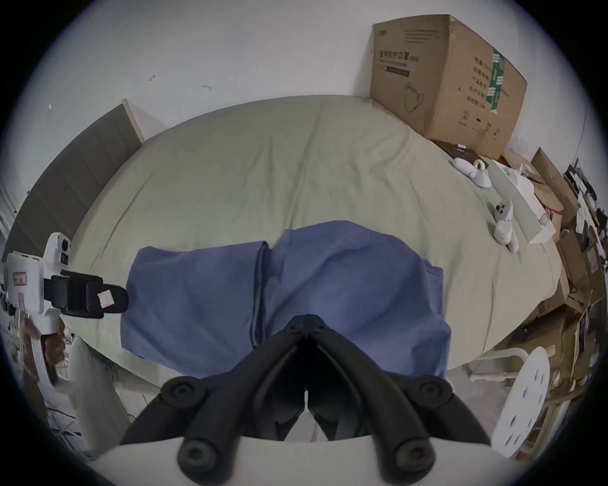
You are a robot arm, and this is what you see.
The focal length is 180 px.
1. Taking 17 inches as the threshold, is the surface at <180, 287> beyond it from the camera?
no
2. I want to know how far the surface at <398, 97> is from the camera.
approx. 53.1 centimetres
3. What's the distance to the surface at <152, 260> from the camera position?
approx. 22.1 centimetres
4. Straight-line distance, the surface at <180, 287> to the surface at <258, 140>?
approx. 40.3 centimetres
